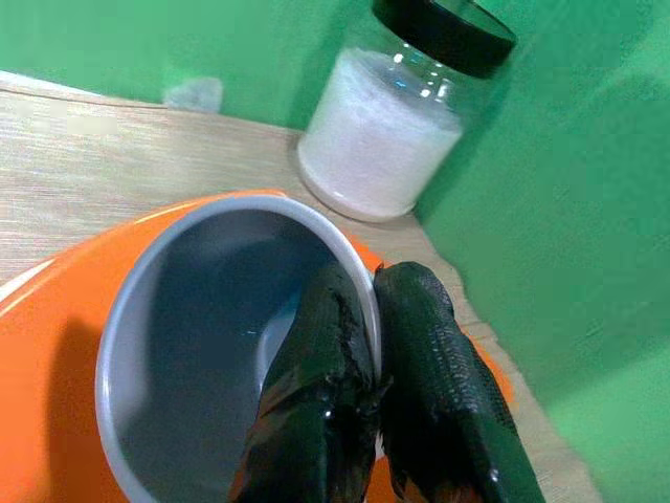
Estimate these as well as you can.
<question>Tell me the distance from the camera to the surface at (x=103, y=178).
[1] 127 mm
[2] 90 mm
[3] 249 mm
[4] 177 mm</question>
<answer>3</answer>
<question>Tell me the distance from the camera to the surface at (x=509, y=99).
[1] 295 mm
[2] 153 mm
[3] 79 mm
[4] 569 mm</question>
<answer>1</answer>
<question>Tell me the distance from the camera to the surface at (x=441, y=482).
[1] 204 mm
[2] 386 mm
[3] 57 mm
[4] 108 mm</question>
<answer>3</answer>
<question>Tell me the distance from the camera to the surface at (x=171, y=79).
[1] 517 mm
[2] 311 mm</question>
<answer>2</answer>
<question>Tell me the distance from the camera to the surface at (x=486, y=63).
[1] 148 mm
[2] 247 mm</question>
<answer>2</answer>
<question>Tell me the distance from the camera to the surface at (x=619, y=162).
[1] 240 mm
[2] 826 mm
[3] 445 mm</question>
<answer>1</answer>
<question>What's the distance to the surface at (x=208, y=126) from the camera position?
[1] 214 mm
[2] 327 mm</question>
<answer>2</answer>
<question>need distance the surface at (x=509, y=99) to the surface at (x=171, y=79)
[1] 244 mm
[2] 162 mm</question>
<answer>1</answer>
